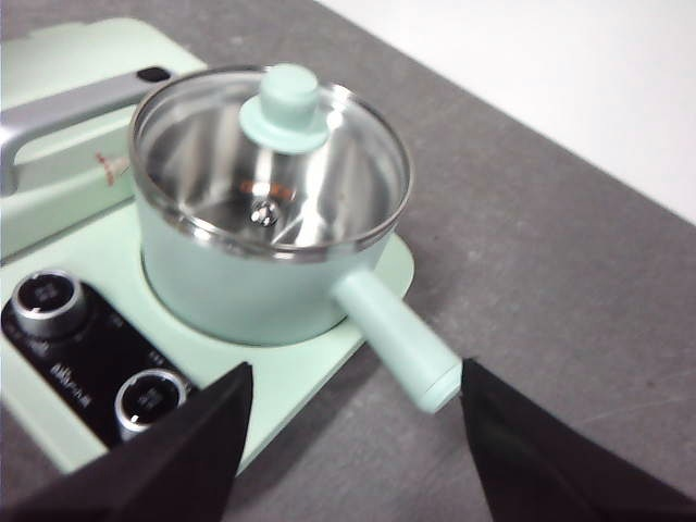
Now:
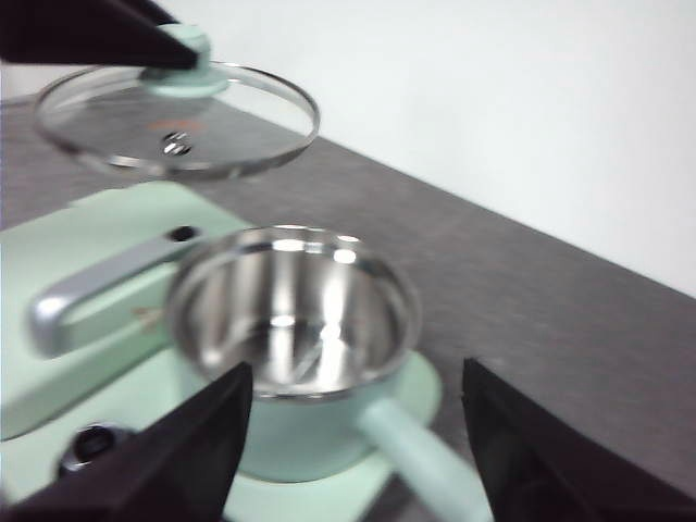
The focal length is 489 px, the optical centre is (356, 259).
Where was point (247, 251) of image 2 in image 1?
[225, 103]
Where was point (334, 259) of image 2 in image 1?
[324, 122]
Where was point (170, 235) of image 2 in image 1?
[141, 75]
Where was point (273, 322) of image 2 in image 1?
[251, 189]
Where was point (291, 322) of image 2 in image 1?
[270, 191]
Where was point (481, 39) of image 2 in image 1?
out of view
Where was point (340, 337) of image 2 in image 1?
[318, 212]
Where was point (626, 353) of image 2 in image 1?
[600, 259]
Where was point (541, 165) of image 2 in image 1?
[548, 57]
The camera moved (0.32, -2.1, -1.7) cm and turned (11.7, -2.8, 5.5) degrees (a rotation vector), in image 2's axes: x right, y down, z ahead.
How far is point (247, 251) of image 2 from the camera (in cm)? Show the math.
Same point in image 1: (225, 103)
Lens distortion: small
Without the rotation = (225, 103) rotated by (-11.7, 2.8, -5.5) degrees = (246, 220)
Parallax in y = 220 - 251 = -31 px
Pixels from centre = 220 - 259 = -39 px
Depth = (focal length * move down - pixels from centre * move ahead) / parallax = (489 * (-2.1) - (-39) * (-1.7)) / (-31) = (-1026.9 - 66.3) / (-31) = -1093.2 / (-31) = 35.3 cm
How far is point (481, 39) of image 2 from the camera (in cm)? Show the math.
Same point in image 1: out of view, so can't triangulate
Depth by eye ≈ 64.3 cm
